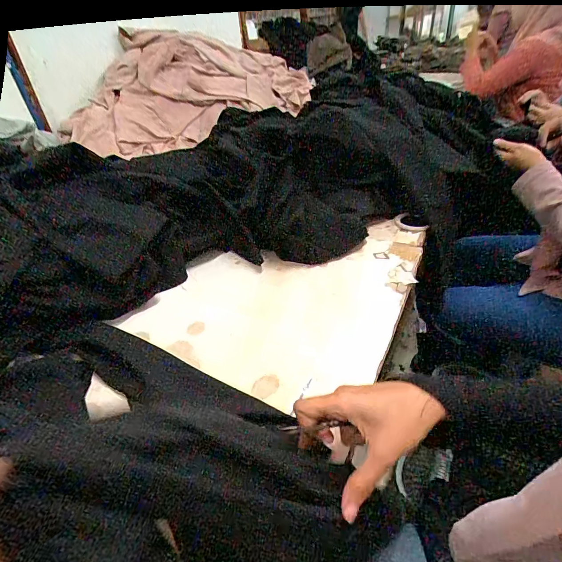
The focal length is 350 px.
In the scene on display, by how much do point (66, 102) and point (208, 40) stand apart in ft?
1.648

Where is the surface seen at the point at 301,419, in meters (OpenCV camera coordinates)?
(0.019, 0.126, 0.318)

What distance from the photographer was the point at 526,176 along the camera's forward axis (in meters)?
0.663

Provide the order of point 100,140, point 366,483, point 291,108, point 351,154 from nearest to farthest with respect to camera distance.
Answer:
point 366,483 → point 351,154 → point 100,140 → point 291,108

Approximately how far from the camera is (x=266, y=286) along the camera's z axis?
0.614 m

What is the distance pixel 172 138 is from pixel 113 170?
62.3 centimetres

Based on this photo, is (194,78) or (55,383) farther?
(194,78)

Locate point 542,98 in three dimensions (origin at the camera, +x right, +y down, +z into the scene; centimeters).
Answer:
(69.5, -48.6, 93.2)

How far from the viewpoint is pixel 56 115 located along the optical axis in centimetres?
115.5

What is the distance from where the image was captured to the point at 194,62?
4.094 feet

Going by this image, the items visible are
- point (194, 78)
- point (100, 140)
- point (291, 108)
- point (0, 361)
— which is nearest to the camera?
point (0, 361)

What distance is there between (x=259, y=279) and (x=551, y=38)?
3.888 feet

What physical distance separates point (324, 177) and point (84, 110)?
93.7cm

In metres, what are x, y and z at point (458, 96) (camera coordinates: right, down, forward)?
(0.552, -0.575, 1.091)

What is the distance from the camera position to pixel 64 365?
1.460 ft

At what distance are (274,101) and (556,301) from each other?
120.4 cm

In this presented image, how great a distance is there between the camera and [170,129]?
116.6 centimetres

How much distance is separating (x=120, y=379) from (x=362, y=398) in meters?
0.310

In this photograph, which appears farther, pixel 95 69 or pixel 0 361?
pixel 95 69

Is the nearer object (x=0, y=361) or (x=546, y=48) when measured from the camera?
(x=0, y=361)

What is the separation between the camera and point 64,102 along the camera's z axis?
44.33 inches

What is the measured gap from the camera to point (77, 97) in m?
1.113

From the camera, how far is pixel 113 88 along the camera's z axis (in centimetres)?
116.2
